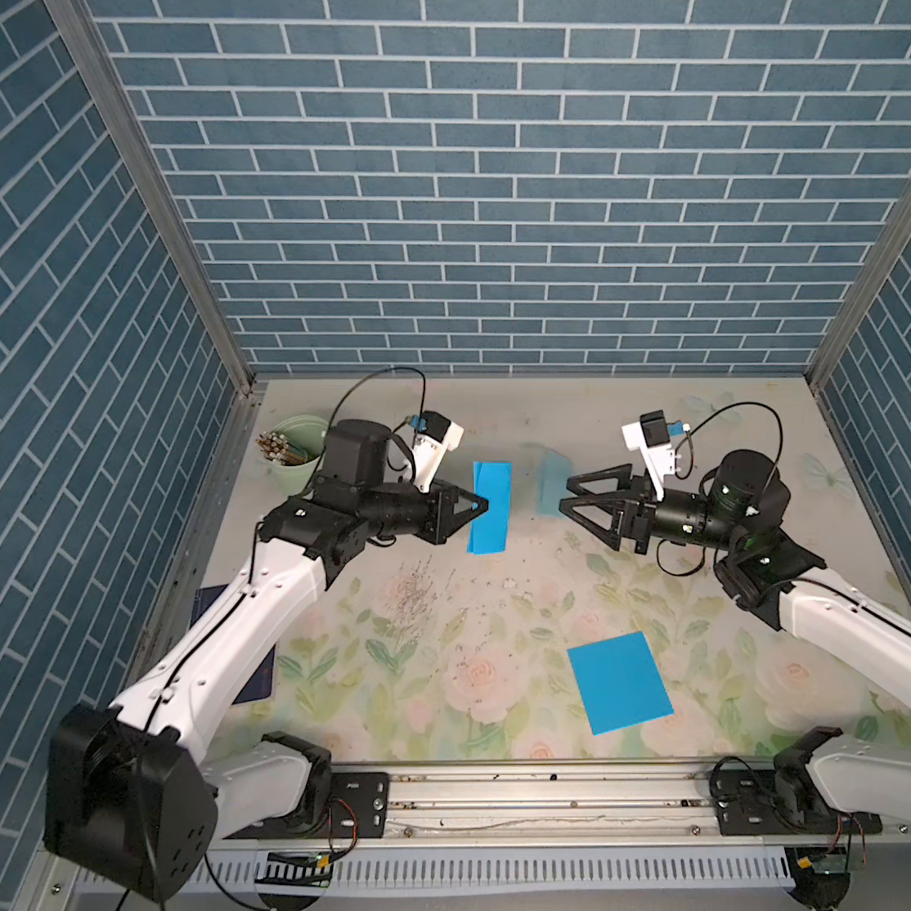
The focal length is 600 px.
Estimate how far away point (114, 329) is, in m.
0.86
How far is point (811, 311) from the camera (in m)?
1.14
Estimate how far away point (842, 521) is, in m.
1.04
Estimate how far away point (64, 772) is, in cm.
39.7
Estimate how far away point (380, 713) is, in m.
0.82
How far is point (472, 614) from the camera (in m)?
0.92
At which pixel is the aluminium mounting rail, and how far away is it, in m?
(654, 802), 0.771 m
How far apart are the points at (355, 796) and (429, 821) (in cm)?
9.8
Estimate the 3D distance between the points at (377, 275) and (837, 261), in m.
0.82
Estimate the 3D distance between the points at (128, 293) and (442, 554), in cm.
61.7
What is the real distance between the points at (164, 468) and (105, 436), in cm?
15.0
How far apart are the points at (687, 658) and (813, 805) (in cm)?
24.4
